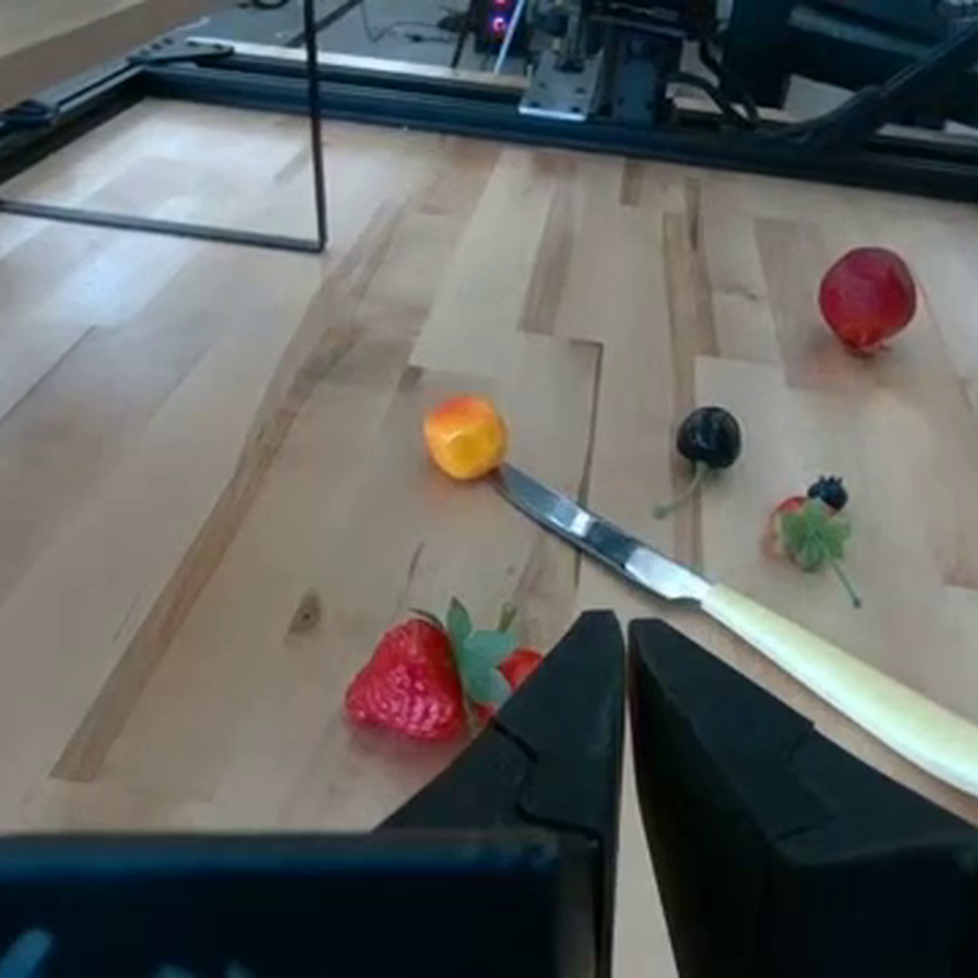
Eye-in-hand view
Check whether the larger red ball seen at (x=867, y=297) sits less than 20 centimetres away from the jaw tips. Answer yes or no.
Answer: no
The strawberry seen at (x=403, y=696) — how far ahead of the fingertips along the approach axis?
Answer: 106 millimetres
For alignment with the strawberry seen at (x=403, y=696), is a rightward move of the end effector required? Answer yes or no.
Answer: no
